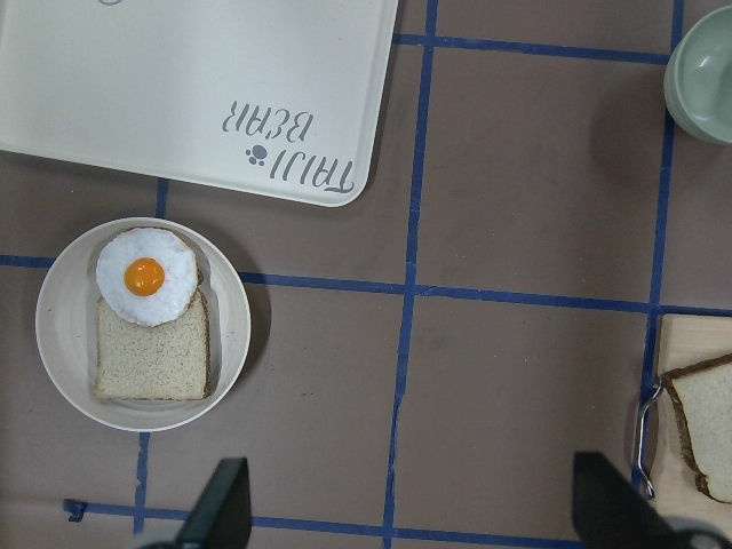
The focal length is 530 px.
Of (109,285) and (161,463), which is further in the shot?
(161,463)

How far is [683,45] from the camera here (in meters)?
0.457

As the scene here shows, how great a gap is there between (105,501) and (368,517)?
0.849 ft

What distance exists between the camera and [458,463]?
1.701 feet

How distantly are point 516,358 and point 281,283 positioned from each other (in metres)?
0.238

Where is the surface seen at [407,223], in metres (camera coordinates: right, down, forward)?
(0.038, -0.049, 0.512)

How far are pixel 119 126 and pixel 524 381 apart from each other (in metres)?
0.460

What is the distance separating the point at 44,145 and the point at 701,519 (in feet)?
2.380

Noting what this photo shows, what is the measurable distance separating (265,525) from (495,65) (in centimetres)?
49.8

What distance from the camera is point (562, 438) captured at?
20.38 inches

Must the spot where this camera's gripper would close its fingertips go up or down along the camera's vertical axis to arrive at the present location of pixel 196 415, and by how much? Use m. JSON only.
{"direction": "down", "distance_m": 0.072}

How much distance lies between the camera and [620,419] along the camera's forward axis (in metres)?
0.517

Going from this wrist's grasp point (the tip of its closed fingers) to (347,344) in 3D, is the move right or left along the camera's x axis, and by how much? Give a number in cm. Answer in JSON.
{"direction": "left", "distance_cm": 3.2}

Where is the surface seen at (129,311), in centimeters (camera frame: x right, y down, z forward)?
(-21.9, 3.4, 48.9)

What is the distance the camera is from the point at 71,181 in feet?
1.676

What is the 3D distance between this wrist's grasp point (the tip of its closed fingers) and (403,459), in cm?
37.9

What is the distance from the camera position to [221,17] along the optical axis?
0.505 m

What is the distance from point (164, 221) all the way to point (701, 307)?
0.515 m

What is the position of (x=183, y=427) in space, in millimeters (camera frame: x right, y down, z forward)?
(-180, 149, 519)

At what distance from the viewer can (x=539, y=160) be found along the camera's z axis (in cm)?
51.0

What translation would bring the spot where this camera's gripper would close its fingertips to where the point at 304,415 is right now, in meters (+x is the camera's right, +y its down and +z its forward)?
(-0.074, 0.080, 0.358)

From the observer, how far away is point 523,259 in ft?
1.681

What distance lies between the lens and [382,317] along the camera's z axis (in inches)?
20.25

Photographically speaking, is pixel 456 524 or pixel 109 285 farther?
pixel 456 524
